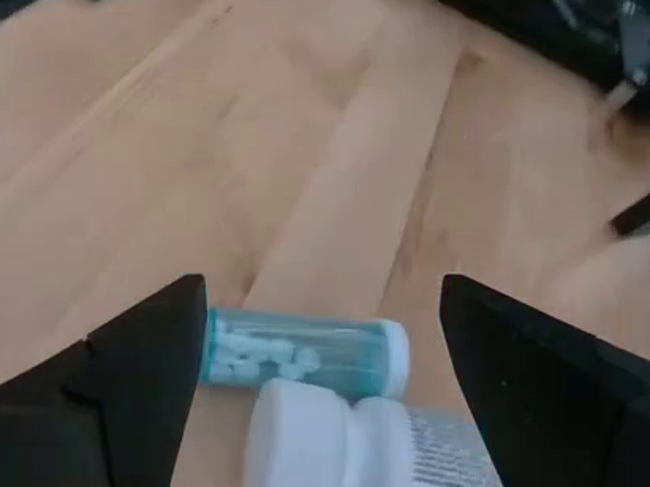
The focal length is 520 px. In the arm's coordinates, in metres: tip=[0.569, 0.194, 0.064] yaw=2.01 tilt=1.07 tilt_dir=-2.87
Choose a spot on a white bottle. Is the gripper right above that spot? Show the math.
White bottle: at (347, 422)
Going straight down, the gripper lands at: (255, 389)
Error right in the image ≈ 0.020 m
Error up in the image ≈ -0.013 m
Image right, in the arm's axes = (cos(yaw), sin(yaw)) = (cos(2.01), sin(2.01)) = (-0.425, 0.905)
Image up, in the arm's axes = (-sin(yaw), cos(yaw)) = (-0.905, -0.425)
Move = error right × image right + error up × image up = 0.020 × (-0.425, 0.905) + (-0.013) × (-0.905, -0.425) = (0.003, 0.024) m
Goal = tip + move = (0.569, 0.194) + (0.003, 0.024) = (0.572, 0.218) m
Length of the move = √(0.003² + 0.024²) = 0.024 m
Lined up (within 0.02 m)? 0.024 ≥ 0.02, so no
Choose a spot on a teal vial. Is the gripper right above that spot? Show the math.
Teal vial: at (301, 353)
Going straight down, the gripper lands at: (255, 389)
Error right in the image ≈ 0.013 m
Error up in the image ≈ 0.011 m
Image right, in the arm's axes = (cos(yaw), sin(yaw)) = (cos(2.01), sin(2.01)) = (-0.425, 0.905)
Image up, in the arm's axes = (-sin(yaw), cos(yaw)) = (-0.905, -0.425)
Move = error right × image right + error up × image up = 0.013 × (-0.425, 0.905) + 0.011 × (-0.905, -0.425) = (-0.015, 0.007) m
Goal = tip + move = (0.569, 0.194) + (-0.015, 0.007) = (0.554, 0.201) m
Length of the move = √((-0.015)² + 0.007²) = 0.017 m
Lined up (within 0.02 m)? 0.017 < 0.02, so yes
